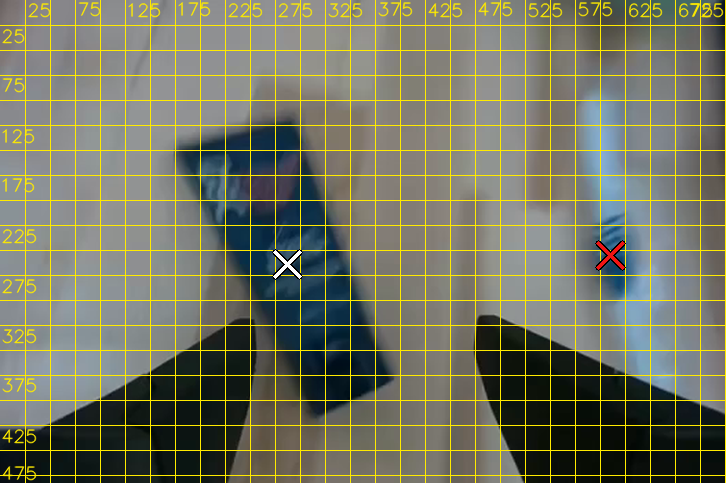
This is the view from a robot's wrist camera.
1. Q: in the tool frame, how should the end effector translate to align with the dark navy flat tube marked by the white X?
Left by 2.4 cm, up by 0.2 cm
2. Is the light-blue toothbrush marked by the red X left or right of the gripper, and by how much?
Right by 11.7 cm
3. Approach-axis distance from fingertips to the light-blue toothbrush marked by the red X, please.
9.3 cm
